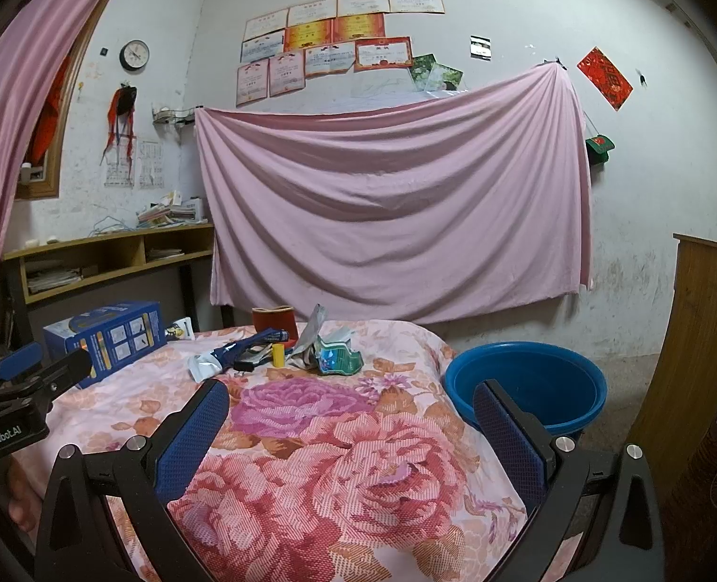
<question>Give the depth of the point at (177, 117) relative to the camera. Give it in mm.</question>
<answer>1200 millimetres</answer>
<question>Can you tell me whether the point at (396, 471) or the point at (350, 310) is closer to the camera?</question>
<answer>the point at (396, 471)</answer>
<question>is the point at (472, 136) behind the point at (450, 380) depth-wise
Write 1 for yes and 0 for no.</question>
<answer>1</answer>
<question>Let me know the depth of the point at (360, 198). Give it in mm.</question>
<answer>1184 millimetres</answer>
<question>Calculate the distance from the point at (391, 198) to the point at (177, 117). Give it in mm.</question>
<answer>1309 millimetres</answer>
<question>What is the depth value of the point at (391, 198), in mm?</question>
<answer>1167 millimetres</answer>
<question>What's the as-the-crow-flies distance from the point at (396, 471) to the point at (350, 310), in mm?</question>
<answer>1083 millimetres</answer>
